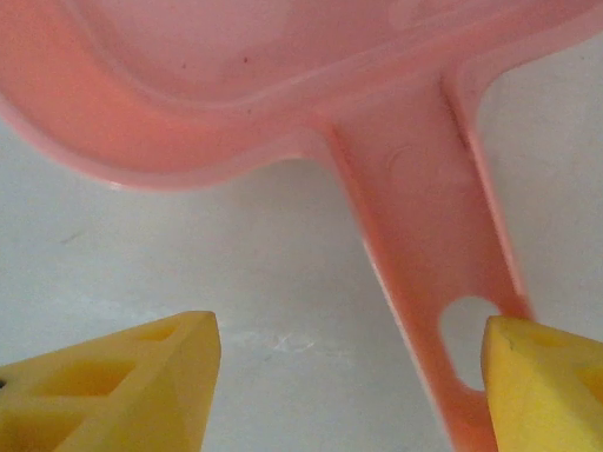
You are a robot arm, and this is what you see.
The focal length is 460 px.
Laying a cloth over one half of the frame, right or left, which half leaves the pink dustpan at <173, 37> uncovered?
right
Would a robot be mistaken if it reported that the handle at <409, 166> appears left of the pink dustpan at <173, 37> in the camera image?
yes
If you cut the picture in two and binned the half with the handle at <409, 166>, which half, right or left, did you bin?
right
If y grows downward from the top of the photo, does the pink dustpan at <173, 37> have a smaller y than the handle at <409, 166>?
yes
